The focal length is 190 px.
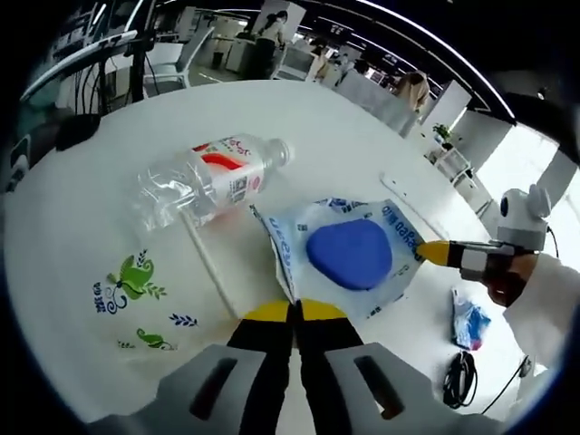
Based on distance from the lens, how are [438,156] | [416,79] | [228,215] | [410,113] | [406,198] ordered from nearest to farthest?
[228,215] < [406,198] < [410,113] < [416,79] < [438,156]

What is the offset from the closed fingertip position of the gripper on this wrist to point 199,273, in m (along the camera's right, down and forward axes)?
(-0.069, -0.007, 0.002)

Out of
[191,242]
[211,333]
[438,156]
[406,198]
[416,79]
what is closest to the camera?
[211,333]

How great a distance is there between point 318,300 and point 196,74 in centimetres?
380.4

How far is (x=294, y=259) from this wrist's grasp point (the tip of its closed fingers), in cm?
3.6

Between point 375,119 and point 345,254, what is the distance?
78.2cm

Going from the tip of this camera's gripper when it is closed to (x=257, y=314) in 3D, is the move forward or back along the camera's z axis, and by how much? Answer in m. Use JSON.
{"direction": "back", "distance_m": 0.033}

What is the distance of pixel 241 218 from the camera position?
0.556 feet

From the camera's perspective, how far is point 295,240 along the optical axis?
16.7 centimetres

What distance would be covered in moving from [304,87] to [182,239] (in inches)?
27.03

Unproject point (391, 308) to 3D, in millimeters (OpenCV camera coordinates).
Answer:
(102, 99, 167)

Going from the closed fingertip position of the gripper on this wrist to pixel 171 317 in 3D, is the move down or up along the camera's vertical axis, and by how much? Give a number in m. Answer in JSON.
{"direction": "down", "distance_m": 0.020}

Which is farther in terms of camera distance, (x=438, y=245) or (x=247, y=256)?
(x=438, y=245)

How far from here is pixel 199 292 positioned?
0.387 feet

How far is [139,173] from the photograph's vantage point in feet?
0.494

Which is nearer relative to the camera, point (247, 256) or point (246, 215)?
point (247, 256)

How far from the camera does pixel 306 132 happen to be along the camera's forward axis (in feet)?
1.088

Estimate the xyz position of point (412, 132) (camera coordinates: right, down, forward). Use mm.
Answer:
(1779, -1251, 2325)

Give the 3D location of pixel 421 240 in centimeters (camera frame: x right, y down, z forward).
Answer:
(15.9, 3.2, 20.2)

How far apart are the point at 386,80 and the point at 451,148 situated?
4.879 feet

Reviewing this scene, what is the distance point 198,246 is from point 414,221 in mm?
328

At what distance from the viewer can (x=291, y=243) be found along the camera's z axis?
0.164 metres

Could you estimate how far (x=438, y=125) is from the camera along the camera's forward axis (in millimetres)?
2443

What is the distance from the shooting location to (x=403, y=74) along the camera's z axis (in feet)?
5.634

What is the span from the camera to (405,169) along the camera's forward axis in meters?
0.443

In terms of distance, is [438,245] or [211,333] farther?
[438,245]

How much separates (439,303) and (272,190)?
0.924 ft
